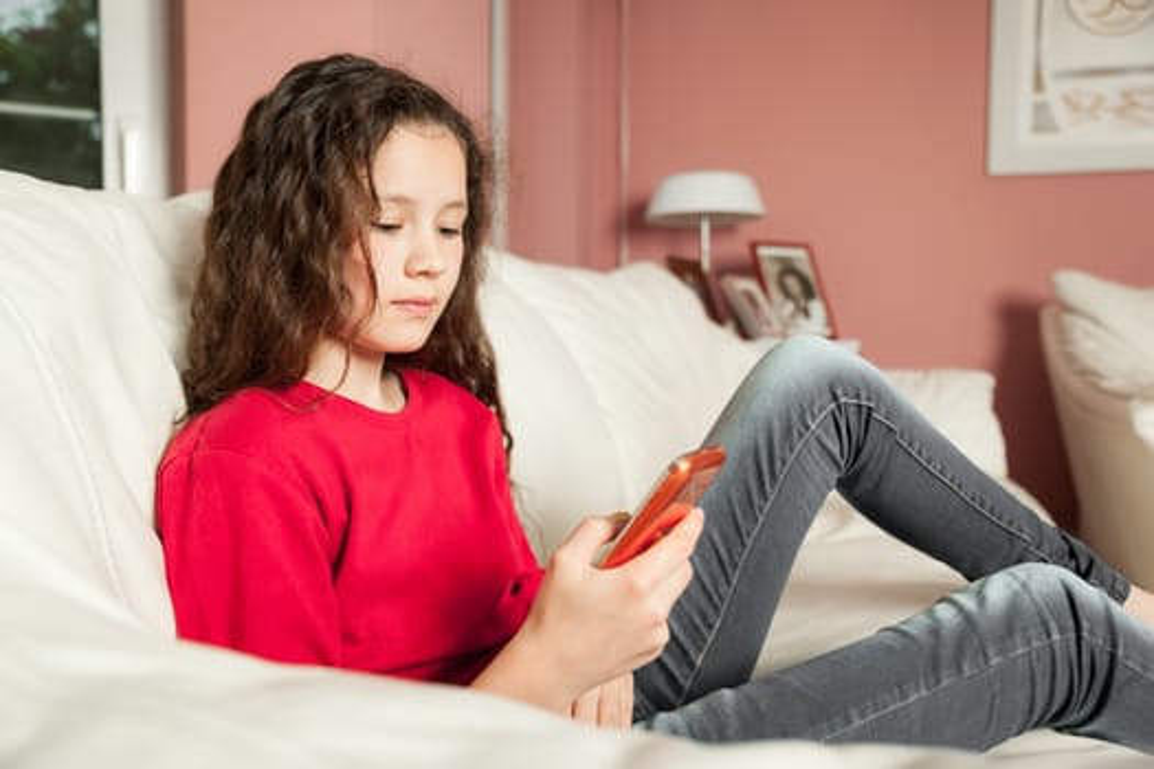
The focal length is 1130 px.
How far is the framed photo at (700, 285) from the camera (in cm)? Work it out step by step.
Edges: (667, 256), (726, 322)
Actual size ≈ 27.2 cm
Size in the image = √((726 - 667)² + (322 - 256)²) = 89 px
Distance from the camera = focal length · actual size / size in the image = 1130 · 27.2 / 89 = 345.3 cm
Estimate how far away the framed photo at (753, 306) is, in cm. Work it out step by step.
Edges: (731, 273), (764, 338)
Actual size ≈ 21.9 cm
Size in the image = √((764 - 731)² + (338 - 273)²) = 73 px
Distance from the camera = focal length · actual size / size in the image = 1130 · 21.9 / 73 = 339.0 cm
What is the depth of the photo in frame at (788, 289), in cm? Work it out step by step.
Edges: (752, 242), (835, 337)
Actual size ≈ 40.6 cm
Size in the image = √((835 - 752)² + (337 - 242)²) = 126 px
Distance from the camera = focal length · actual size / size in the image = 1130 · 40.6 / 126 = 364.1 cm
